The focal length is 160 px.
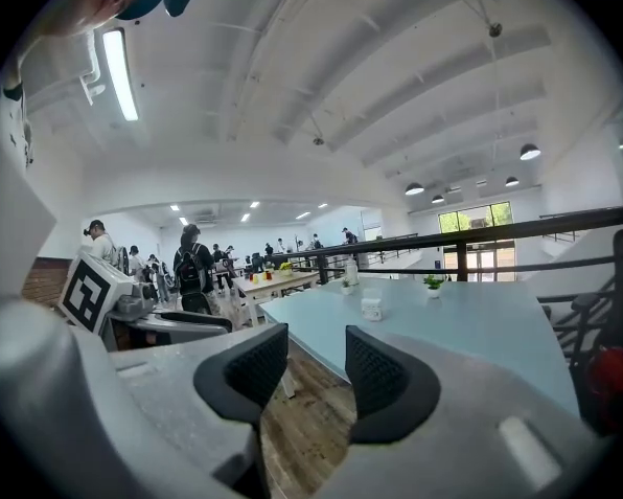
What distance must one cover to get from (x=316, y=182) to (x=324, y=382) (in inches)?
156.14

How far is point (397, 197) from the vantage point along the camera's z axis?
5.856 metres

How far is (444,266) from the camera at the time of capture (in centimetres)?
591.8

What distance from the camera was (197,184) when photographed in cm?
246.6

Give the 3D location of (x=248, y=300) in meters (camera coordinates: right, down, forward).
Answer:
(-0.586, 0.473, 1.376)

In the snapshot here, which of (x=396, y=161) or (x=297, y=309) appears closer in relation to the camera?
(x=297, y=309)

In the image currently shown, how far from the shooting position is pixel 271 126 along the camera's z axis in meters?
2.846

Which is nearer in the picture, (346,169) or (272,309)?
(272,309)

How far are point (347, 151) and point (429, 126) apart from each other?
236.4 cm

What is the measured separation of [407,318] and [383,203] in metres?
5.624

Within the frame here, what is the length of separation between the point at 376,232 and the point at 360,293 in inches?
209.33

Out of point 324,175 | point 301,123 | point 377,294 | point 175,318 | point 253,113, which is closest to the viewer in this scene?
point 175,318

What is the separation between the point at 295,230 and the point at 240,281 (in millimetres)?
4314

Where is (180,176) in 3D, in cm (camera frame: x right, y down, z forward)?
(-243.0, -134.9, 229.9)

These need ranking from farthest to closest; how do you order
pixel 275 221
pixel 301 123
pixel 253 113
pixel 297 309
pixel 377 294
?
pixel 275 221
pixel 301 123
pixel 253 113
pixel 297 309
pixel 377 294

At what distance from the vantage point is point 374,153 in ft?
14.121

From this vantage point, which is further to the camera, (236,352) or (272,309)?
(272,309)

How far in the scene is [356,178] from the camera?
15.290 feet

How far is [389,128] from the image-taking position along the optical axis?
3173 mm

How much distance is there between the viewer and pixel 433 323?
1.342 ft

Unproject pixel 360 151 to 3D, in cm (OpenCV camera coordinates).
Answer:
(145.0, -297.1, 420.9)

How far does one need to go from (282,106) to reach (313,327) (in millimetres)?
3542

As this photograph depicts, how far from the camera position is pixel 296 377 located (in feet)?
3.667
